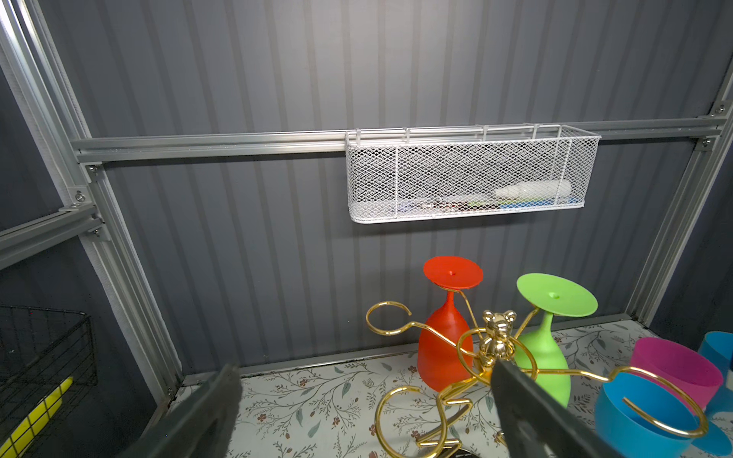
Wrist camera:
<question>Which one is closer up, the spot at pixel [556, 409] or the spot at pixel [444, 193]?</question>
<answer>the spot at pixel [556, 409]</answer>
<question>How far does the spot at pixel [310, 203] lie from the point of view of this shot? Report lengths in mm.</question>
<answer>496 mm</answer>
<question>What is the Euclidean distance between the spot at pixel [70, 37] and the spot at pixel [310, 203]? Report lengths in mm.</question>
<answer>400 mm</answer>
